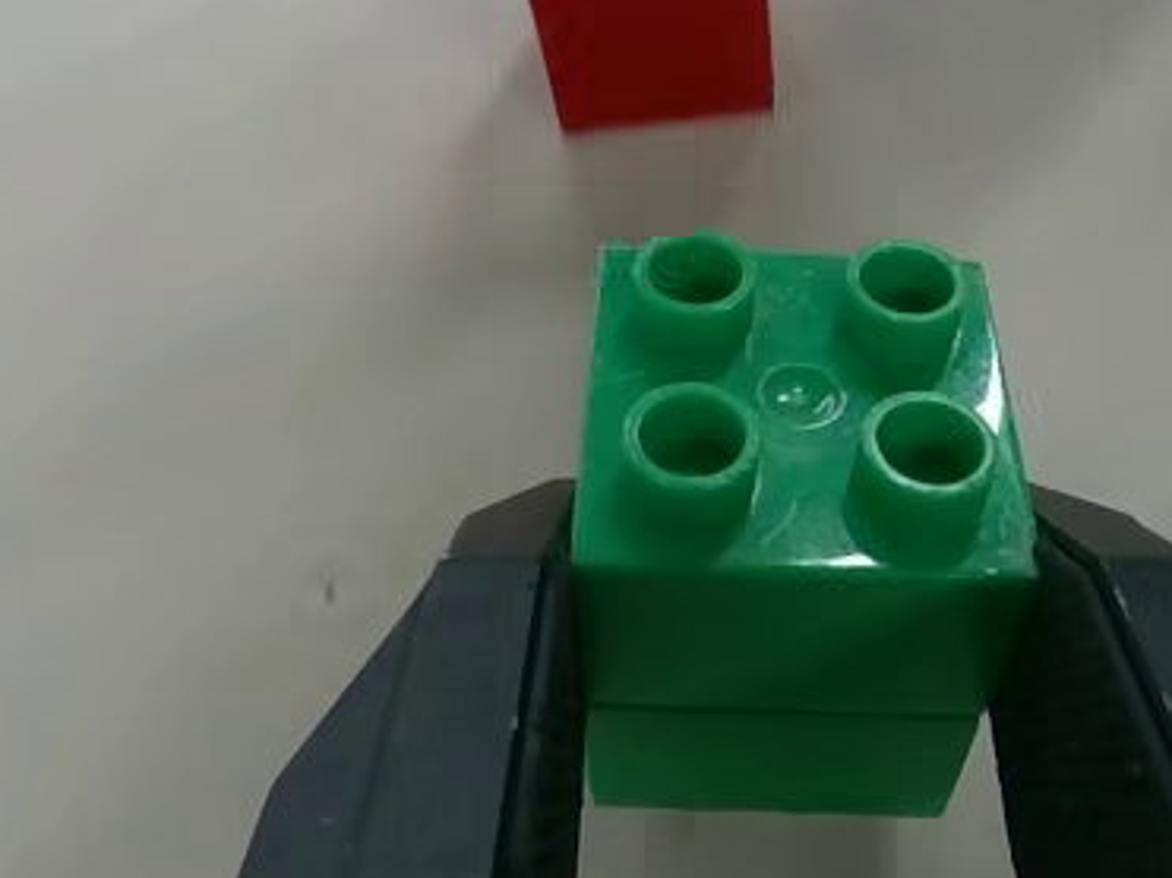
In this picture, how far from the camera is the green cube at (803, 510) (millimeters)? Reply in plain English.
The estimated depth of the green cube at (803, 510) from the camera is 81 millimeters.

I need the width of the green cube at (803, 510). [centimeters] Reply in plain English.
The span of the green cube at (803, 510) from edge to edge is 2.9 centimeters.

